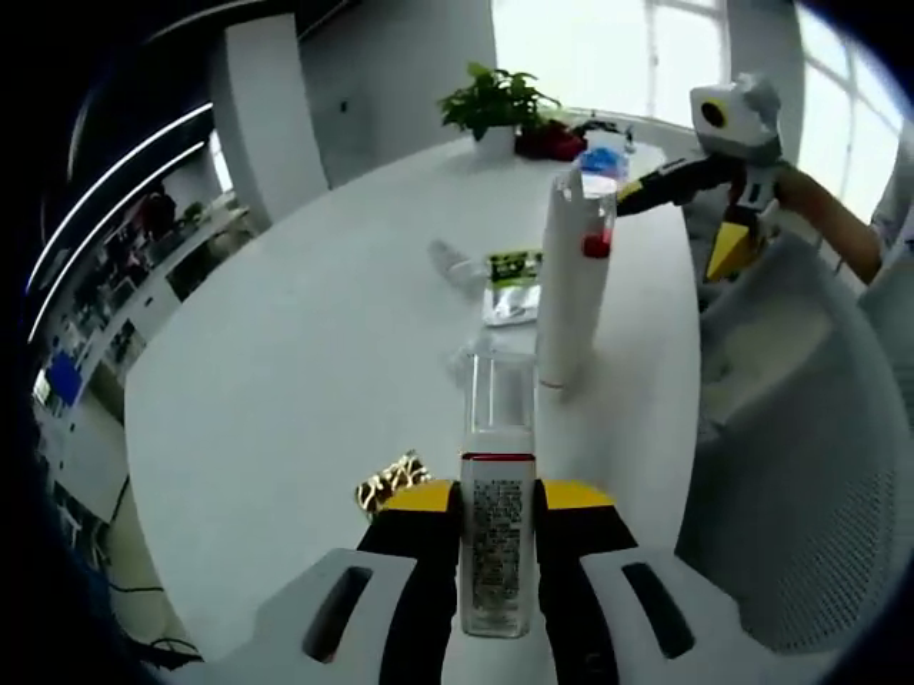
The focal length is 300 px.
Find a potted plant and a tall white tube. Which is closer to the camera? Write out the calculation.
Potted plant: pixel (491, 100), depth ≈ 71.5 cm
Tall white tube: pixel (569, 298), depth ≈ 16.3 cm
Depths: 16.3 < 71.5
Closer: tall white tube
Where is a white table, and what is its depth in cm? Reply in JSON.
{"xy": [314, 356], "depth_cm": 32.1}
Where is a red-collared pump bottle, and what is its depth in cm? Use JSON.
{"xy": [599, 229], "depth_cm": 17.9}
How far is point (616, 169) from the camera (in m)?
0.659
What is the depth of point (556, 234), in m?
0.129
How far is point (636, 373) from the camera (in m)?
0.261
